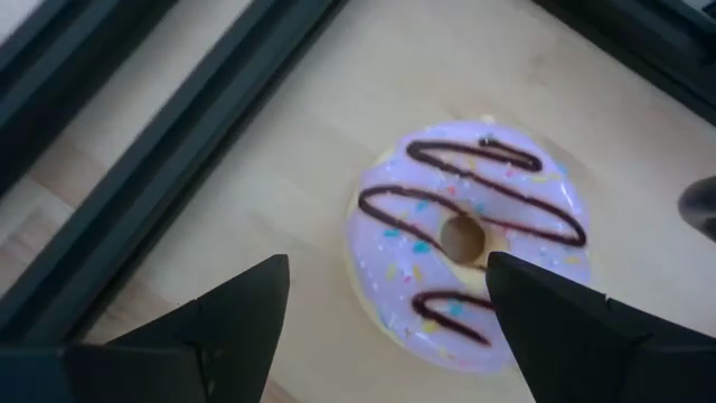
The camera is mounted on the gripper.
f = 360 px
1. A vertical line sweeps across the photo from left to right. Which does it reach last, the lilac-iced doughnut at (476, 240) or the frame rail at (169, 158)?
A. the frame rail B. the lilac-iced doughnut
B
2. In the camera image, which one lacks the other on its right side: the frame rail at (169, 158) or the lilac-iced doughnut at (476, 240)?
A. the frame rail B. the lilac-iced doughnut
B
